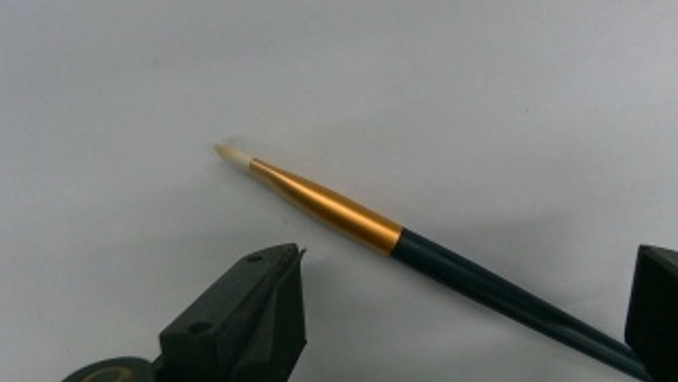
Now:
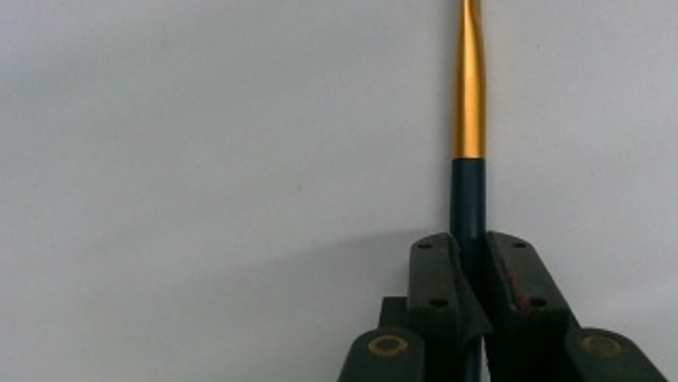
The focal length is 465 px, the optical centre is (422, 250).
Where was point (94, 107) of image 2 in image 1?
[70, 121]
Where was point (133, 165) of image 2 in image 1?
[108, 185]
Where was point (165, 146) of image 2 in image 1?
[145, 169]
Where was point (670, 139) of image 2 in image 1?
[631, 212]
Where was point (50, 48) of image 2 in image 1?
[23, 52]
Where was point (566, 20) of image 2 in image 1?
[551, 93]
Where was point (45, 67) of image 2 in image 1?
[17, 71]
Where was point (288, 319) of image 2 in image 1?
hidden
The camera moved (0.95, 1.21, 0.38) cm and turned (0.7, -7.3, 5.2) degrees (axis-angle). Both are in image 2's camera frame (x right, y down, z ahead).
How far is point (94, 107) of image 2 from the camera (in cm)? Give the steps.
Match in image 1: (70, 121)
Lens distortion: small
With the camera's turn undone = (70, 121) rotated by (-0.7, 7.3, -5.2) degrees = (147, 165)
Shift in y = 165 − 107 = 58 px
Pixels from centre = 165 − 250 = -85 px
Depth = (focal length × move down − pixels from centre × move ahead) / shift = (465 × 1.21 − (-85) × 0.38) / 58 = (562.65 − (-32.3)) / 58 = 594.95 / 58 = 10.3 cm
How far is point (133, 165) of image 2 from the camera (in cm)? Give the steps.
Match in image 1: (108, 185)
Lens distortion: small
With the camera's turn undone = (108, 185) rotated by (-0.7, 7.3, -5.2) degrees = (184, 219)
Shift in y = 219 − 165 = 54 px
Pixels from centre = 219 − 250 = -31 px
Depth = (focal length × move down − pixels from centre × move ahead) / shift = (465 × 1.21 − (-31) × 0.38) / 54 = (562.65 − (-11.78)) / 54 = 574.43 / 54 = 10.6 cm
